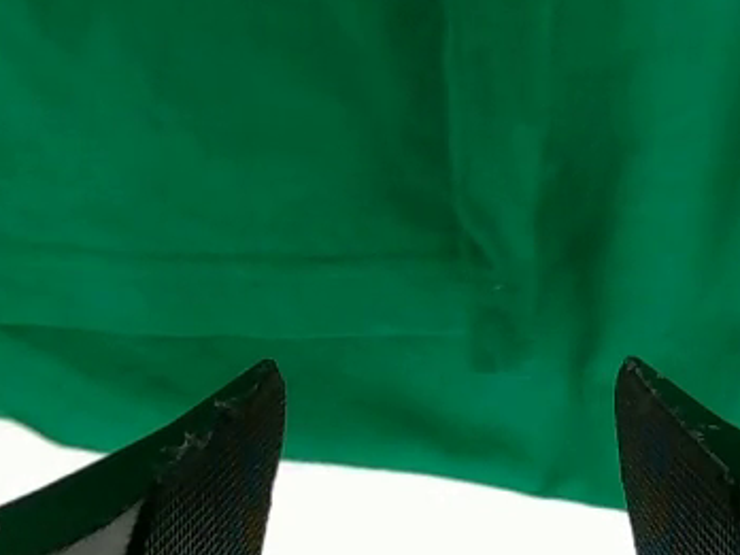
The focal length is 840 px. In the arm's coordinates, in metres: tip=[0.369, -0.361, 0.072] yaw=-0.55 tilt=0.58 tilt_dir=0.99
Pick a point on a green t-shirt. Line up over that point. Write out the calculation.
Green t-shirt: pixel (445, 88)
Going straight down, the gripper lands at: (437, 278)
Offset right in the image ≈ 0.002 m
Offset up in the image ≈ 0.045 m
Image right, in the arm's axes = (cos(yaw), sin(yaw)) = (cos(-0.55), sin(-0.55)) = (0.853, -0.523)
Image up, in the arm's axes = (-sin(yaw), cos(yaw)) = (0.523, 0.853)
Move = offset right × image right + offset up × image up = 0.002 × (0.853, -0.523) + 0.045 × (0.523, 0.853) = (0.025, 0.037) m
Target = tip + move = (0.369, -0.361) + (0.025, 0.037) = (0.394, -0.324) m
Distance to move = √(0.025² + 0.037²) = 0.045 m
Lined up before the move (within 0.02 m)? 0.045 ≥ 0.02, so no
